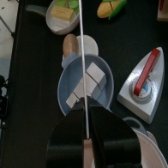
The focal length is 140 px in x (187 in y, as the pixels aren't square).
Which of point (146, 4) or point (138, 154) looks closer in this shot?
point (138, 154)

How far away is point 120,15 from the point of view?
0.401 meters

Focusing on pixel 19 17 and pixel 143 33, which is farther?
pixel 19 17

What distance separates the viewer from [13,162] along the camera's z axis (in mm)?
338

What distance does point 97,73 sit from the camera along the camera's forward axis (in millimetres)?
293

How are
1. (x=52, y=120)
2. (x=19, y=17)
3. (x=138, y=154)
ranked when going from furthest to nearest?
(x=19, y=17), (x=52, y=120), (x=138, y=154)

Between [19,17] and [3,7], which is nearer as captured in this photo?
[19,17]

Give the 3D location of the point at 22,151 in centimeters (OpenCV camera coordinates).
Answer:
(-16.1, 13.2, 34.3)

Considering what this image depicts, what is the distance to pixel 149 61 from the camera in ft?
0.881

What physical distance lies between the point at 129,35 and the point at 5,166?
0.420 meters

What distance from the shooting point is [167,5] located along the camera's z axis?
333 millimetres

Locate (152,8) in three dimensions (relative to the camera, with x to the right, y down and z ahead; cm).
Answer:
(19.3, -15.9, 38.2)

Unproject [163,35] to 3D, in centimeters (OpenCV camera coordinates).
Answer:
(20.0, -9.1, 34.4)

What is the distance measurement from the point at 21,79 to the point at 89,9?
10.97 inches

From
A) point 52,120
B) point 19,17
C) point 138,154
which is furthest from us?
point 19,17

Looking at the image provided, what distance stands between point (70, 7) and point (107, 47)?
6.75 inches

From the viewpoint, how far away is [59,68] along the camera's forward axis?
40.7 centimetres

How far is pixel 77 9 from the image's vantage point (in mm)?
436

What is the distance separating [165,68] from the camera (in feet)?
1.032

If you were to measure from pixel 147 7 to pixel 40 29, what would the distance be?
1.170ft

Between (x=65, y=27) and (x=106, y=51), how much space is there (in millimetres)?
139

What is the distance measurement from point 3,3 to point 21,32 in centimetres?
131.9

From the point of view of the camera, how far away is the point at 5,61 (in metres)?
0.612
